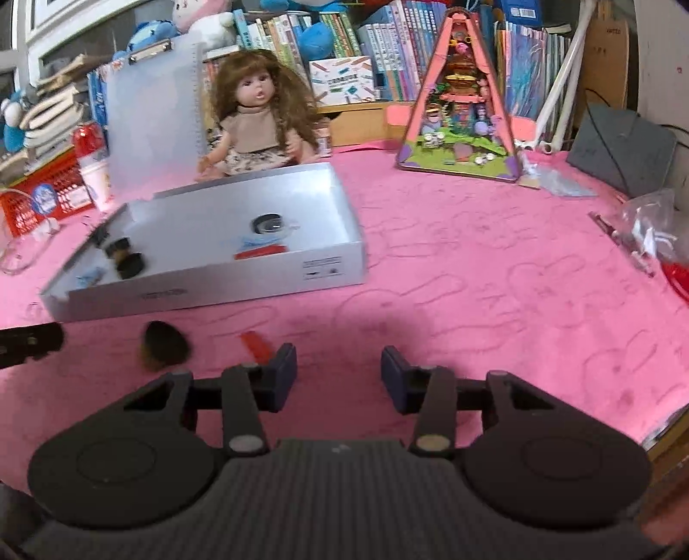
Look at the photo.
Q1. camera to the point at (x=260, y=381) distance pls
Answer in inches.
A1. Somewhere near 4 inches.

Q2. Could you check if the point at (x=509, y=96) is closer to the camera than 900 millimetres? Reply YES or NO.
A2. YES

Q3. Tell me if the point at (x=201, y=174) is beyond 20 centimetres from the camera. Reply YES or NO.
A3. YES

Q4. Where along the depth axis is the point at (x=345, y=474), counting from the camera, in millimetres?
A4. Its depth is about 48 millimetres.

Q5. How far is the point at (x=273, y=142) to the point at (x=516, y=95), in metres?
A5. Around 0.51 metres.

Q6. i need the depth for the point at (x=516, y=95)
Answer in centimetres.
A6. The depth is 53 centimetres.

